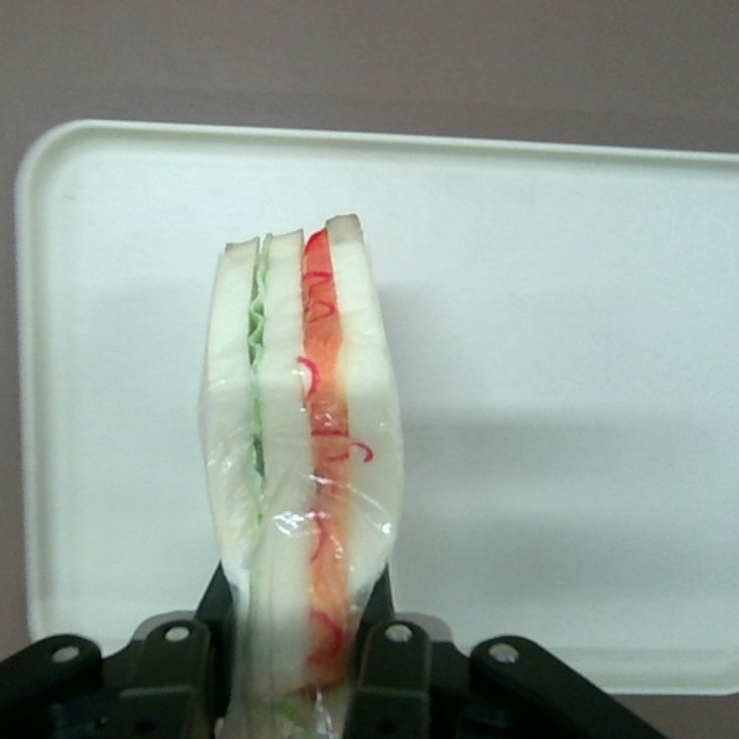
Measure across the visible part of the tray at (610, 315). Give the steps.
Real size ≈ 22.8 cm
Edge pixels: (409, 610), (435, 138)
Size in pixels = sqrt((435 - 409)^2 + (610 - 138)^2) = 473 px
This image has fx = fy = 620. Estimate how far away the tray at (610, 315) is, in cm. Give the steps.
Distance from the camera = focal length * real size / size in pixels = 620 * 22.8 / 473 = 29.9 cm
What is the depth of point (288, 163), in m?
0.28
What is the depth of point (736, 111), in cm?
28.4
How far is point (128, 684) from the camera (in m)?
0.10
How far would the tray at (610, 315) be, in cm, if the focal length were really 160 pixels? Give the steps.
Distance from the camera = focal length * real size / size in pixels = 160 * 22.8 / 473 = 7.7 cm
